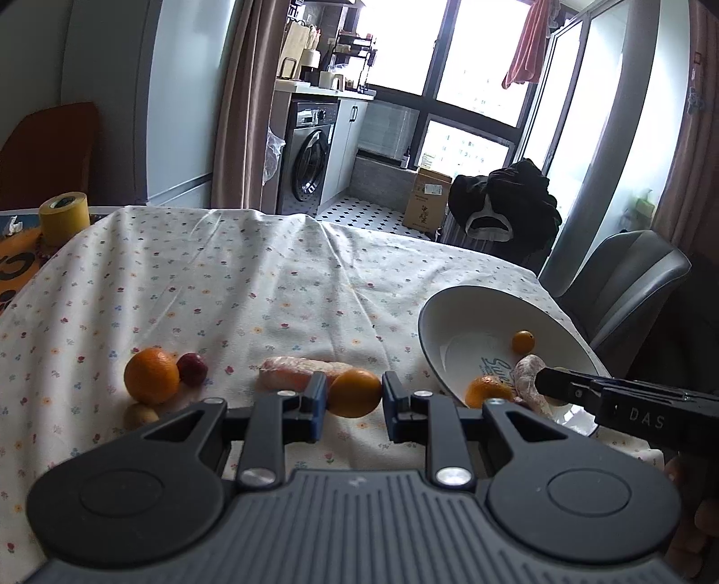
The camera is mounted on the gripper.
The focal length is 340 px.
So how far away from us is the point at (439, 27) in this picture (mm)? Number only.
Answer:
1983
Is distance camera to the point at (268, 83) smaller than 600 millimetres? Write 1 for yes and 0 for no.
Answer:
0
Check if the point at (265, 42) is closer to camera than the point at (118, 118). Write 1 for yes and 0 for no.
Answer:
0
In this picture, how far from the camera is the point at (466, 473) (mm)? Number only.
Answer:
60
